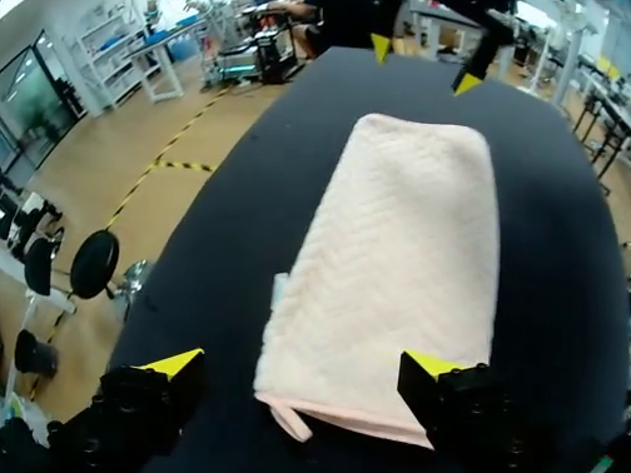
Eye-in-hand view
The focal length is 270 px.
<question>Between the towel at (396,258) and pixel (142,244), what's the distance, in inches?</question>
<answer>A string stretched from the towel at (396,258) to pixel (142,244) would measure 56.1 inches.</answer>
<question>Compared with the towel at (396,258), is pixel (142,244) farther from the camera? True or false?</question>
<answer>True.</answer>
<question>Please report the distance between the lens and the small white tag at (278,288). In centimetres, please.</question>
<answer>Relative to the camera, the small white tag at (278,288) sits at a depth of 23.6 centimetres.</answer>
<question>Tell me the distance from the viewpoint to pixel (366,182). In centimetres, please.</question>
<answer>From where the picture was taken, pixel (366,182) is about 26.9 centimetres away.</answer>
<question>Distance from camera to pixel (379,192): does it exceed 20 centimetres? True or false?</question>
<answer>True.</answer>
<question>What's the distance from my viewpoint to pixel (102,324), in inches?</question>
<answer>The distance between the lens and pixel (102,324) is 38.3 inches.</answer>
